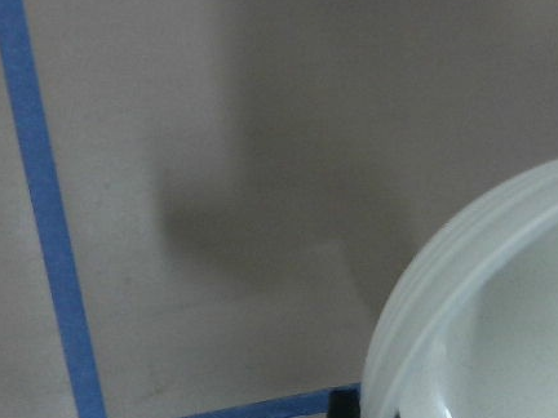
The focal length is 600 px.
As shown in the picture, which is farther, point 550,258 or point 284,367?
point 284,367

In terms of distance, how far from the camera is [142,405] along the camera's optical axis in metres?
0.231

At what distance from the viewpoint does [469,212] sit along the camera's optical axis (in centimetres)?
18.2

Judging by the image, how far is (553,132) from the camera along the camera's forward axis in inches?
9.09

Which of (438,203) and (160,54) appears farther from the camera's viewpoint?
(438,203)

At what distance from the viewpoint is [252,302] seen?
0.228m

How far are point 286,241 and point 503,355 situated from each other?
87 mm

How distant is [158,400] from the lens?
0.757ft

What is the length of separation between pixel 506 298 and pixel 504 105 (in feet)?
0.246

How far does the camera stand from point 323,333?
0.234m

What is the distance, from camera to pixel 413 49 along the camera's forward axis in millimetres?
217

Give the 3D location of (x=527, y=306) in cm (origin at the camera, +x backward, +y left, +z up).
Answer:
(-20.3, -8.6, -3.4)

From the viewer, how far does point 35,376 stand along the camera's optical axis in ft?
0.732

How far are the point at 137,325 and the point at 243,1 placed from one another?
12.2 centimetres

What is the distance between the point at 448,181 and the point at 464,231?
0.207 feet

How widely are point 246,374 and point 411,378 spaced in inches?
2.62

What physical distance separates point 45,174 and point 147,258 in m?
0.045

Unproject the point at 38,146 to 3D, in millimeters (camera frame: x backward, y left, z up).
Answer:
(-208, 82, 21)

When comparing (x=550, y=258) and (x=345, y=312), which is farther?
(x=345, y=312)

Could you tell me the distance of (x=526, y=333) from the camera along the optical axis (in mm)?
205

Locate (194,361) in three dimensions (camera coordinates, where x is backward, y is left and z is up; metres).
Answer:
(-0.230, 0.032, -0.058)
